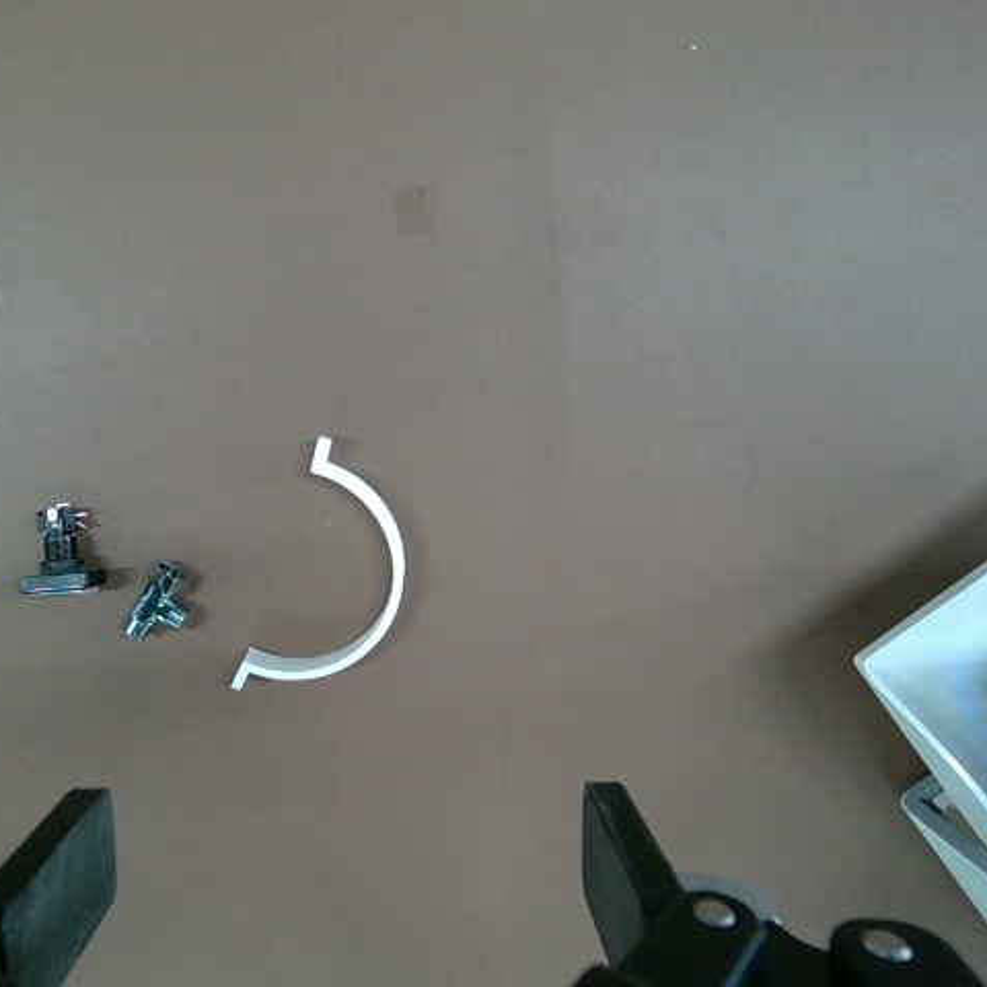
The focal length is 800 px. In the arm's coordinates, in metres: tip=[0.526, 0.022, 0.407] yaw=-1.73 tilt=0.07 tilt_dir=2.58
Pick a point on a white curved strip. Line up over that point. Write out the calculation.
White curved strip: at (262, 663)
Going straight down, the gripper lands at: (405, 499)
Gap right in the image ≈ -0.108 m
Gap up in the image ≈ -0.117 m
Image right, in the arm's axes = (cos(yaw), sin(yaw)) = (cos(-1.73), sin(-1.73)) = (-0.159, -0.987)
Image up, in the arm's axes = (-sin(yaw), cos(yaw)) = (0.987, -0.159)
Move = gap right · image right + gap up · image up = -0.108 · (-0.159, -0.987) + (-0.117) · (0.987, -0.159) = (-0.098, 0.125) m
Goal = tip + move = (0.526, 0.022) + (-0.098, 0.125) = (0.428, 0.147) m
Distance to move = √((-0.098)² + 0.125²) = 0.159 m
Lined up already (within 0.02 m)? 0.159 ≥ 0.02, so no
